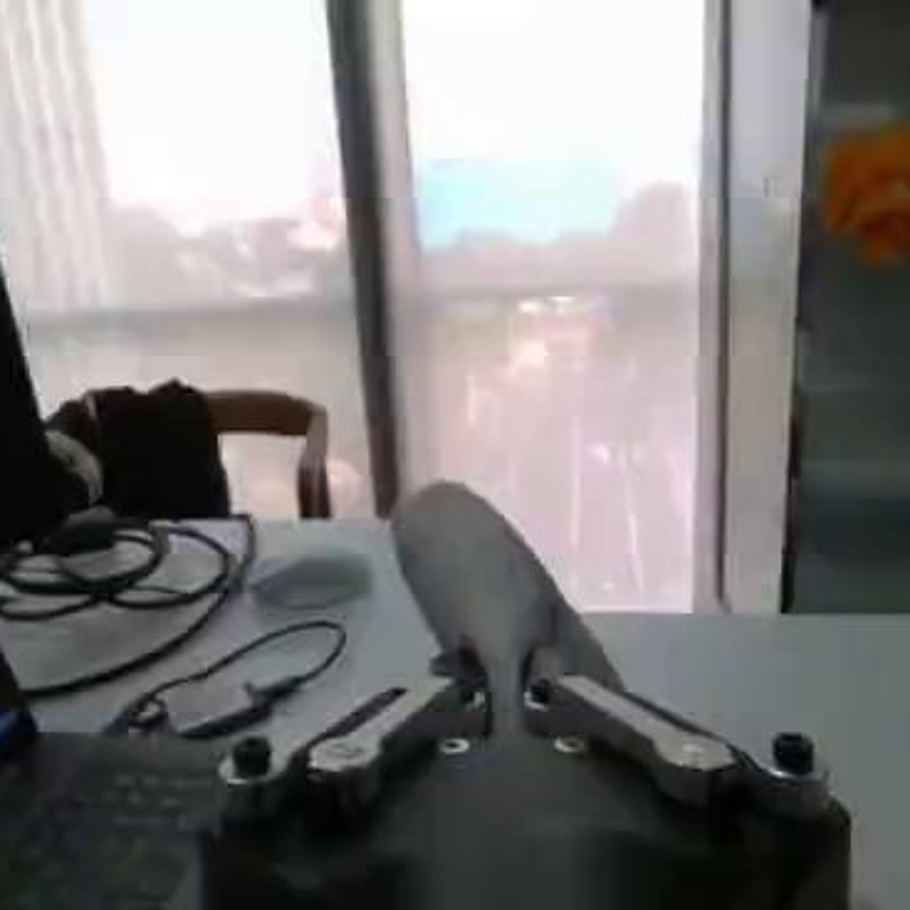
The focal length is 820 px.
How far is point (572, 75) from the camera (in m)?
1.560
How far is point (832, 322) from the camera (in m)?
1.403
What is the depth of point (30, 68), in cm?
178.5
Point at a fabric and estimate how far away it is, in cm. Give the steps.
Pixel: (903, 181)
Opposite edges: (903, 127), (903, 258)
Apparent size = 258 − 127 = 131 px
Physical size ≈ 15.6 cm
Distance from the camera = focal length × physical size / apparent size = 820 × 15.6 / 131 = 97.6 cm
